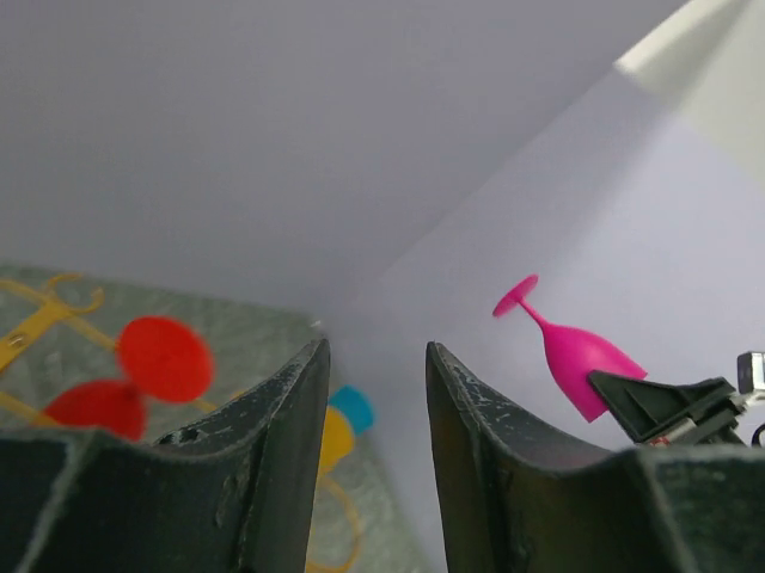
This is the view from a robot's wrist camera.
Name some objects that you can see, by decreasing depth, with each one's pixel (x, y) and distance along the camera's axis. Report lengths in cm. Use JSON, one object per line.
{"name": "red round object", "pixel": [116, 406], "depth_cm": 36.8}
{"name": "red round object", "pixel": [166, 359], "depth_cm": 34.4}

